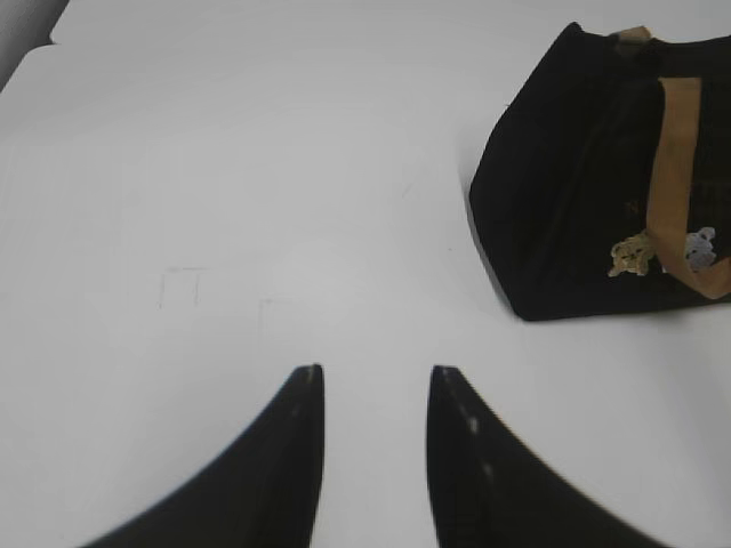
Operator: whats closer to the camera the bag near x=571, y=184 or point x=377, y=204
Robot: The bag near x=571, y=184
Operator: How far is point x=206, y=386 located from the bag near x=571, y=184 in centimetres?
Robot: 29.4 centimetres
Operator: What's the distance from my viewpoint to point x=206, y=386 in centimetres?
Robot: 40.3 centimetres
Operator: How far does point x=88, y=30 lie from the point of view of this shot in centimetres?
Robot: 75.5 centimetres
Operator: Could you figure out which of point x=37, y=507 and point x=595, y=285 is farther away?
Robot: Point x=595, y=285
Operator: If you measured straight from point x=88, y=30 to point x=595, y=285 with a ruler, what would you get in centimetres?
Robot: 71.4 centimetres
